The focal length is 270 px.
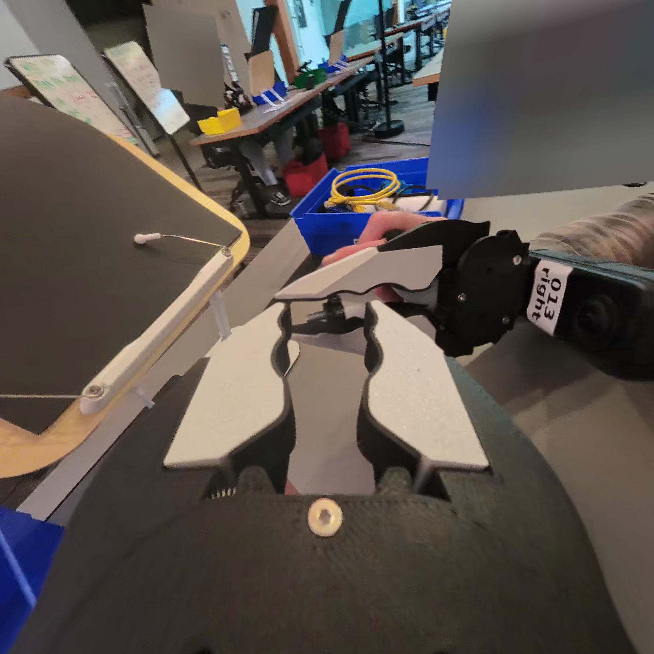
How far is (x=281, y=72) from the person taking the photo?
4313mm

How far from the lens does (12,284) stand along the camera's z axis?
0.770 ft

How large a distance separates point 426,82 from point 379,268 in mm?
1744

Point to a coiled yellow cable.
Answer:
(364, 187)

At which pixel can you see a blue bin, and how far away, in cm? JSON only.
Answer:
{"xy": [336, 226], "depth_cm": 51.1}

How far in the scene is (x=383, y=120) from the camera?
373.2 cm

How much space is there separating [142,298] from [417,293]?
0.264 metres

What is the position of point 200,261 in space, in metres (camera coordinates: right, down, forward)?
(-0.149, -0.077, 0.323)

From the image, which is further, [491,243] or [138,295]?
[138,295]

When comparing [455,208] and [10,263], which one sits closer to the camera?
[10,263]

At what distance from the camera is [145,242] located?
0.991 ft

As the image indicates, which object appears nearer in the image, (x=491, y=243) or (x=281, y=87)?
(x=491, y=243)

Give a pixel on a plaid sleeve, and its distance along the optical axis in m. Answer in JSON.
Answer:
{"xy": [594, 233], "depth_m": 0.278}

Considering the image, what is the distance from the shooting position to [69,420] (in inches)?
8.64

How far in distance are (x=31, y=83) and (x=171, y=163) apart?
4.492 m

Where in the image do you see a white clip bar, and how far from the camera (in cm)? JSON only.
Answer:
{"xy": [155, 332], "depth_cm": 25.4}

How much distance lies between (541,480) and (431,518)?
0.094ft

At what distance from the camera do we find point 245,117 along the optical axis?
238.8 centimetres

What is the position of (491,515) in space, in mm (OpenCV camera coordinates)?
(32, 36, 53)

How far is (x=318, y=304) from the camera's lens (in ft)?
1.644

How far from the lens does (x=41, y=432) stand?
0.208m
